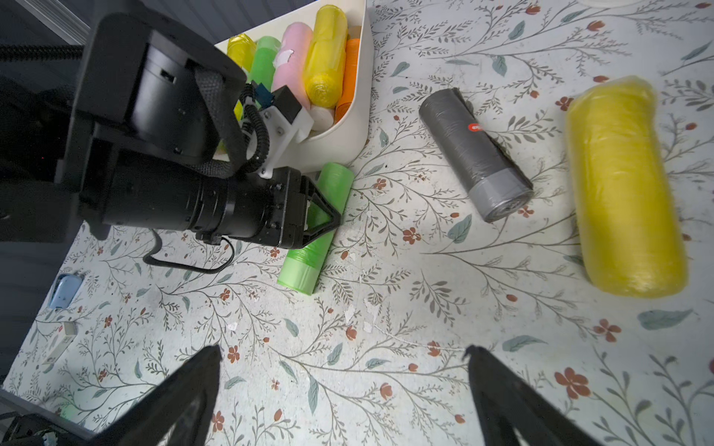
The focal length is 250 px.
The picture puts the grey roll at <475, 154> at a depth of 24.4 cm.
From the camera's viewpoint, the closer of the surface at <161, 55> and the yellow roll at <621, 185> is the surface at <161, 55>.
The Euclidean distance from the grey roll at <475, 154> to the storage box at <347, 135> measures 13.8 cm.
